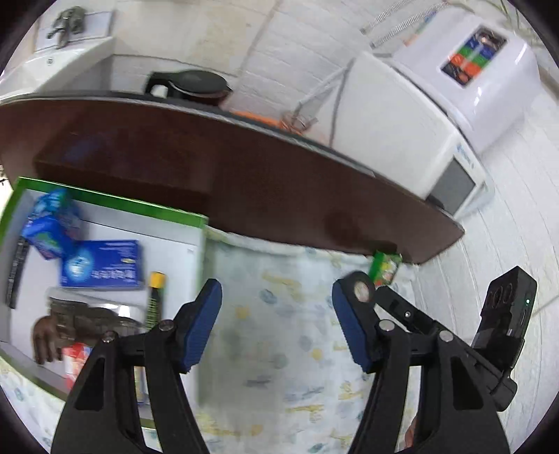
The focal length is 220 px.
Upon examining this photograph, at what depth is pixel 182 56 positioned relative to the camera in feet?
1.473

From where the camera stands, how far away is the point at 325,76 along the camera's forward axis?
552 millimetres

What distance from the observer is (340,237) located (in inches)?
11.84

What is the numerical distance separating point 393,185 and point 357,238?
0.357 feet

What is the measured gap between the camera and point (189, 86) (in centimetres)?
34.9

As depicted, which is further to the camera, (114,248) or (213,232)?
(213,232)

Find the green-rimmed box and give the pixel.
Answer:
[115,204]

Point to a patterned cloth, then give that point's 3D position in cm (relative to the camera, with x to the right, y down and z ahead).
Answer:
(280, 314), at (0.0, 10.9, 25.2)

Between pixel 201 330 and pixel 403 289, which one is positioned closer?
pixel 201 330

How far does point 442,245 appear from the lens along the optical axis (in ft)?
1.171

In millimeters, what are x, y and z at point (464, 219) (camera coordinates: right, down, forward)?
(396, -16, 335)

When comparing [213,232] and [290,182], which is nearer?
[290,182]

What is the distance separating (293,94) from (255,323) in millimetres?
676

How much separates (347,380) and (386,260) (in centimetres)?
21.2

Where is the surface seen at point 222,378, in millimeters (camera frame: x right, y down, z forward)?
(-62, 163, 183)

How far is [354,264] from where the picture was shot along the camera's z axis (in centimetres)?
33.9

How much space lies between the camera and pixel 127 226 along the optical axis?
20.5cm

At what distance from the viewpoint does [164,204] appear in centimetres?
21.6

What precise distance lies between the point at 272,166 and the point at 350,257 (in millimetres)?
221

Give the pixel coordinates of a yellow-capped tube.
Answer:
(155, 300)
